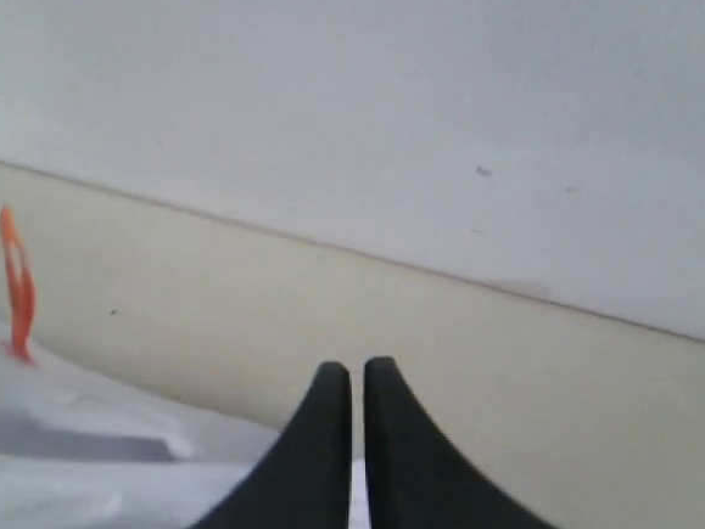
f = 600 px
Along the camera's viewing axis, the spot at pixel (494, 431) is 184 millimetres out.
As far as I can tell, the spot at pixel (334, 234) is 219 millimetres from the camera.
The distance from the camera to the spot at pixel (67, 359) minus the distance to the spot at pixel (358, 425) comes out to 123 millimetres.
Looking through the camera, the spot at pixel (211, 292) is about 228 millimetres away.
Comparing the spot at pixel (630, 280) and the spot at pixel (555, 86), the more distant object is the spot at pixel (630, 280).
